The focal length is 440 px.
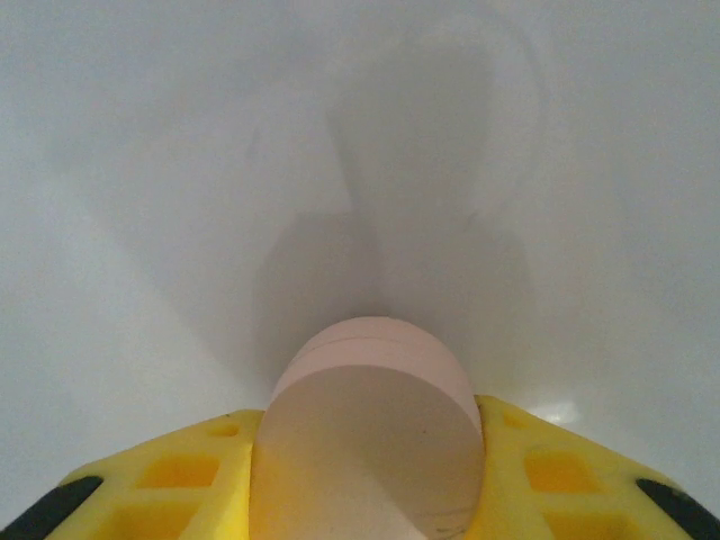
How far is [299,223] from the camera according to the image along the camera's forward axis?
0.093 meters

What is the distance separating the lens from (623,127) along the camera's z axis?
0.081 meters

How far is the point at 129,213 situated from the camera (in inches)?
3.76

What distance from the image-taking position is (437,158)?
3.38 inches

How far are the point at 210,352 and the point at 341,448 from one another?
0.159ft

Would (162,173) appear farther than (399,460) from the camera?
Yes

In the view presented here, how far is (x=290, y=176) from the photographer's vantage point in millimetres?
90

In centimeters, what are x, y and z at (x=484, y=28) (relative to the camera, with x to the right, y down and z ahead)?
(2.2, -4.3, 7.8)

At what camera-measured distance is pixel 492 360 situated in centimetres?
9.9

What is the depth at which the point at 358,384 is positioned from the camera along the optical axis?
69mm

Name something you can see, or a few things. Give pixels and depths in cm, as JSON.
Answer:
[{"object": "pink case", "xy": [371, 417], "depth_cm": 6.9}]

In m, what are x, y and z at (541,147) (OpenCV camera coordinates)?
(0.035, -0.023, 0.084)

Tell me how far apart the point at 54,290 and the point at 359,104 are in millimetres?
83

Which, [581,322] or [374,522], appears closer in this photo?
[374,522]

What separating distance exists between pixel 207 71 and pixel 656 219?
3.62 inches

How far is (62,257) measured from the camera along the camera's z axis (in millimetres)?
100

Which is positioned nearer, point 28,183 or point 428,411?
point 428,411

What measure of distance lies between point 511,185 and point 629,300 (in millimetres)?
36
